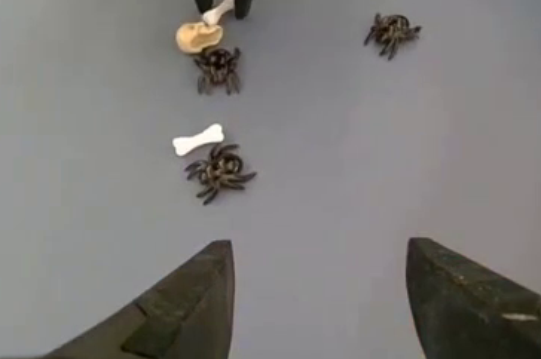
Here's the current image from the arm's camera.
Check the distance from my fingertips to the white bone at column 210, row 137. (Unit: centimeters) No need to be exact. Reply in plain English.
The white bone at column 210, row 137 is located 15 cm from the end effector's fingertips.
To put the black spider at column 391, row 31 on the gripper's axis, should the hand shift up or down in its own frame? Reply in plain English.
In the gripper's frame, pointing straight at the black spider at column 391, row 31 requires the gripper to move up.
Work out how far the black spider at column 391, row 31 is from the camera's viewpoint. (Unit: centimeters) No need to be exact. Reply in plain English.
The estimated depth of the black spider at column 391, row 31 from the camera is 26 cm.
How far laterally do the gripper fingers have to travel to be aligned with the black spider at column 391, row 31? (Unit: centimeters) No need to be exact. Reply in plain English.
The arm's lateral step to align the jaws with the black spider at column 391, row 31 is 5 cm to the right.
